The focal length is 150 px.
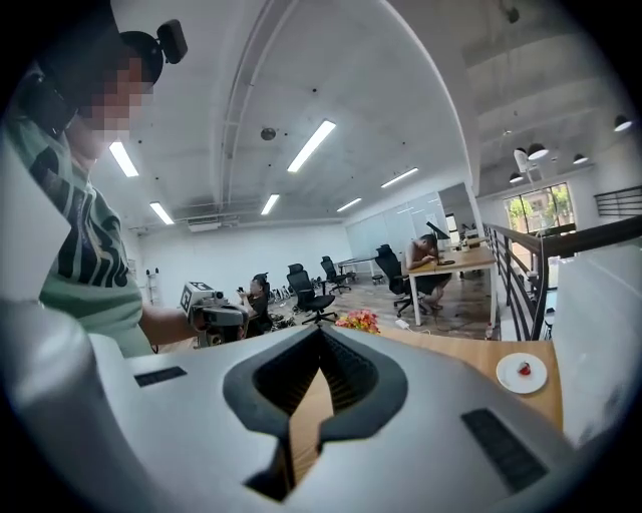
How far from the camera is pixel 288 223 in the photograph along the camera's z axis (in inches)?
223.45

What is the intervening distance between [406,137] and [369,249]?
13.093 feet

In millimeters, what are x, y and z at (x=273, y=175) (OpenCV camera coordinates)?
(-1301, -2124, 3764)

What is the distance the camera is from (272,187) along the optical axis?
14.325 ft

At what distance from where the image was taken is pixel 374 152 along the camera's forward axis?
367.2 cm

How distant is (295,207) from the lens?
18.268ft

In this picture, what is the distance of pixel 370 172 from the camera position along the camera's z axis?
191.48 inches

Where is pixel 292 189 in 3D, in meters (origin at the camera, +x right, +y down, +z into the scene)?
(-0.976, -2.176, 4.886)

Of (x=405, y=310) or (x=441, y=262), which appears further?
(x=405, y=310)

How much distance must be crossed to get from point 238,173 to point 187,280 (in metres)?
3.496

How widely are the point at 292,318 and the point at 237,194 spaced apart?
154.26 inches

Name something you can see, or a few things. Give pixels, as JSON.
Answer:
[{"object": "plate", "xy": [507, 379]}]

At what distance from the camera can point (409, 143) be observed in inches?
130.08

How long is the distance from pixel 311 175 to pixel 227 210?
9.445 feet

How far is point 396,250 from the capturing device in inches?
197.26

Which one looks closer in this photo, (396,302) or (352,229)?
(396,302)

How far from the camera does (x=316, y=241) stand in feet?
20.128

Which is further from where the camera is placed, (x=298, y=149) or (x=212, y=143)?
(x=298, y=149)
